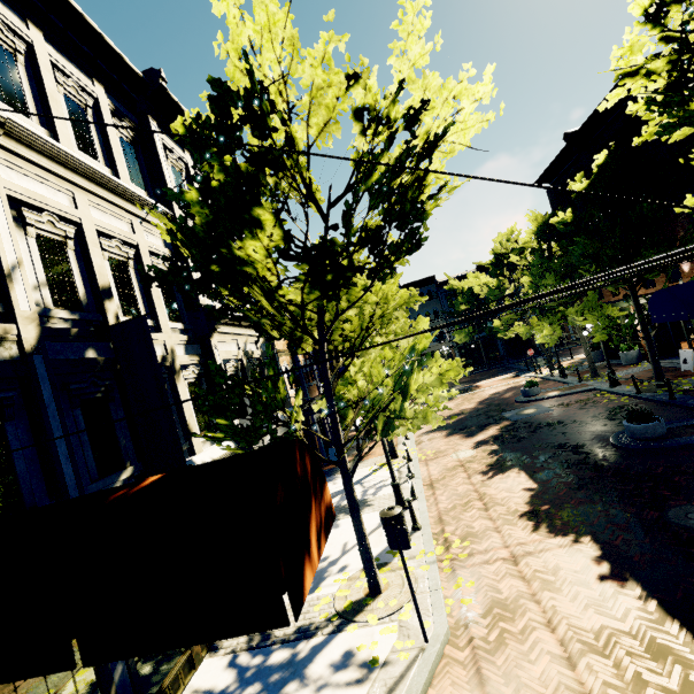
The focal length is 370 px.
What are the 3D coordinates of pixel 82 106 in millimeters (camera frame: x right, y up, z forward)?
(-6140, 5589, 8714)

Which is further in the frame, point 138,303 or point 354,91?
point 138,303

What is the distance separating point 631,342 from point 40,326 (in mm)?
28107

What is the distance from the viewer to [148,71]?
35.1 ft

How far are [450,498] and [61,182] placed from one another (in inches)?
495

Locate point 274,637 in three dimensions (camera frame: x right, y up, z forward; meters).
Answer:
(-1.45, -5.80, 7.31)

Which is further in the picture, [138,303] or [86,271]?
[138,303]

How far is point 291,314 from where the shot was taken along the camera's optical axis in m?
7.11

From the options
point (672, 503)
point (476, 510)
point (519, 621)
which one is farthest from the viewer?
point (476, 510)

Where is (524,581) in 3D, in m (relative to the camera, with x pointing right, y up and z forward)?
(3.44, -4.54, 6.99)

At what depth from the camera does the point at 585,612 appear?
5901 mm

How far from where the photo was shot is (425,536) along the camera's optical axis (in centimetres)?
940

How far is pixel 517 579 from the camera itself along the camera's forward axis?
23.3ft

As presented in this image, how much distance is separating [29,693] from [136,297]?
22.5 feet

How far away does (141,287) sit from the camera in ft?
29.3

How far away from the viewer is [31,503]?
513 cm

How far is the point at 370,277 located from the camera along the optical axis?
5.95 metres

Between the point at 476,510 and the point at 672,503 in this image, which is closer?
the point at 672,503

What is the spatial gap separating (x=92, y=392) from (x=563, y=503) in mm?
10923

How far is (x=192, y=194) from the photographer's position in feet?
16.4

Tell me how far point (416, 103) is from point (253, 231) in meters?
4.34

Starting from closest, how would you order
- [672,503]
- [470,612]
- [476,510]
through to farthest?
[470,612], [672,503], [476,510]

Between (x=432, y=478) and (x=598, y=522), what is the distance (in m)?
6.02
